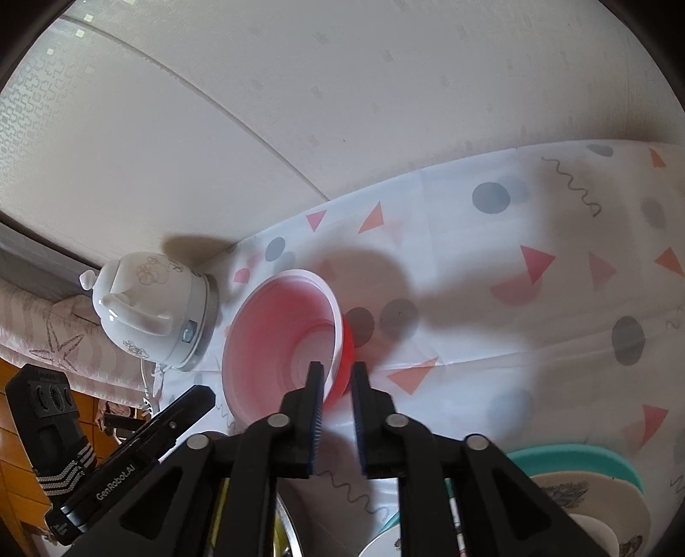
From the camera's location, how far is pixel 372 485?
0.488 ft

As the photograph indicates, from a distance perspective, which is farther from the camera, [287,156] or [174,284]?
[174,284]

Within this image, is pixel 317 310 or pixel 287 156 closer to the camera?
pixel 317 310

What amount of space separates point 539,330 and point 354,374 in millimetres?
117

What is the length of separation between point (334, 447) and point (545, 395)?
150 millimetres

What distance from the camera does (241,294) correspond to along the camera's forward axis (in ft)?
0.991

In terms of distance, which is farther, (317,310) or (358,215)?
(358,215)

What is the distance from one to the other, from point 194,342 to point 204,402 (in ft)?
0.598

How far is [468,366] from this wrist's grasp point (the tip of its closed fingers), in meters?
0.081

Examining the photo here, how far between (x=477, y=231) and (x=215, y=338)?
1.018 feet

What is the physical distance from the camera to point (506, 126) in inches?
6.35

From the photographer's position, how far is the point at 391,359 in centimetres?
17.6

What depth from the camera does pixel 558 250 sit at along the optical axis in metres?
0.127

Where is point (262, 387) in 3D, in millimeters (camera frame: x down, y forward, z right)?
(66, 183, -55)

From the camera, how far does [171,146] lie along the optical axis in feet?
0.629

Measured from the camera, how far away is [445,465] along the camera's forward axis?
6.1cm

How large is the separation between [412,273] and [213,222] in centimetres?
26.1

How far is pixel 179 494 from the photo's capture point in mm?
42

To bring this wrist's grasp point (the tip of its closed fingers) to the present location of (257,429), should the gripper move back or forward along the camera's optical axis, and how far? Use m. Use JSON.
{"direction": "back", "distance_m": 0.057}

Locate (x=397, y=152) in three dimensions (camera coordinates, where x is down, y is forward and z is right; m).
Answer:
(-0.136, 0.214, 0.056)

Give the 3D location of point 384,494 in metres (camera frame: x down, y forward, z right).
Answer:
(0.133, 0.141, 0.032)

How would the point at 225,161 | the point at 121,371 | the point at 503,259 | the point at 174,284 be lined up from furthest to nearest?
the point at 121,371, the point at 174,284, the point at 225,161, the point at 503,259

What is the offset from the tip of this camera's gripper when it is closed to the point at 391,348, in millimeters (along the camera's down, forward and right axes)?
(-2, 50, 37)

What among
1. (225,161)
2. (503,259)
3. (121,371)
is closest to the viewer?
(503,259)

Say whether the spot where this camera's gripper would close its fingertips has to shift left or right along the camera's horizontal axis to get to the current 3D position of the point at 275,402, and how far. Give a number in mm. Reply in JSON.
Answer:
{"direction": "left", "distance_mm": 47}

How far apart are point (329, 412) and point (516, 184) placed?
23.2cm

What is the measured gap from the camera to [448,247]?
0.178 m
